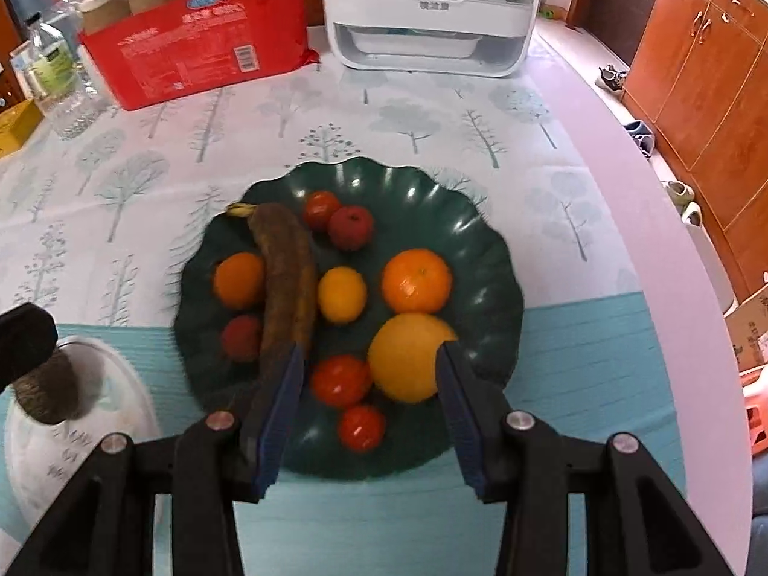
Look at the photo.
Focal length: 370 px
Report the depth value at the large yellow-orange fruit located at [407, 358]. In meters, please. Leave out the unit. 0.194
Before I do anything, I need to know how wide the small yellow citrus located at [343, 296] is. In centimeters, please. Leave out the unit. 3.1
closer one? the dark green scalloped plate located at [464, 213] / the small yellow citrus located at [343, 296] small yellow citrus
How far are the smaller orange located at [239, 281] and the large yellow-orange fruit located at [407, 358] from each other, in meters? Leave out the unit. 0.119
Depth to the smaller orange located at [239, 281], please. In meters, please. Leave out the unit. 0.233
